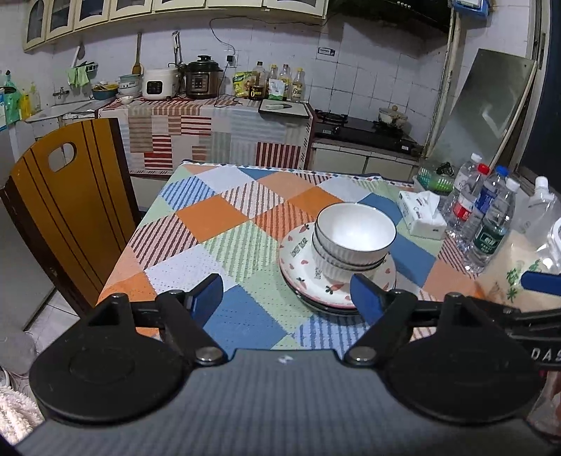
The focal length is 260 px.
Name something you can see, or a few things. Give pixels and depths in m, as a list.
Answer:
- plates [309,281]: 0.401 m
- wooden chair [70,203]: 0.461 m

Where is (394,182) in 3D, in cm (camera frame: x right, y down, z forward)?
(36.7, -11.2, 81.0)

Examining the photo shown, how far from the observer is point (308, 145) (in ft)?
4.765

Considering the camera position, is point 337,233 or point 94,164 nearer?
point 337,233

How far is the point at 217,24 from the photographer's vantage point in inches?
53.44

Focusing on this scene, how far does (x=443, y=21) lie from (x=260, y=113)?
1200 mm

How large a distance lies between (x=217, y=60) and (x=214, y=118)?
545 millimetres

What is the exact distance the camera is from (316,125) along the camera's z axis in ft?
4.839

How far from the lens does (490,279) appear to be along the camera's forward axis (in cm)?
38.7

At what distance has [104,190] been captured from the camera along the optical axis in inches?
22.87

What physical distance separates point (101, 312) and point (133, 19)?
192.0 cm

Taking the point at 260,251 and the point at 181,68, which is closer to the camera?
the point at 260,251

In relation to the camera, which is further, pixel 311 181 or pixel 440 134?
pixel 440 134

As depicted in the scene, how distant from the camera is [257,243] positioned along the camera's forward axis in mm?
499

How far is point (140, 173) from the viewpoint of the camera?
1494 mm

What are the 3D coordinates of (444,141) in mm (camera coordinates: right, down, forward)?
(800, -375, 1085)

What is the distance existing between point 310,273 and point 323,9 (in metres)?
1.465

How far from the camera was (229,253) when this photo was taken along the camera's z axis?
0.465 meters
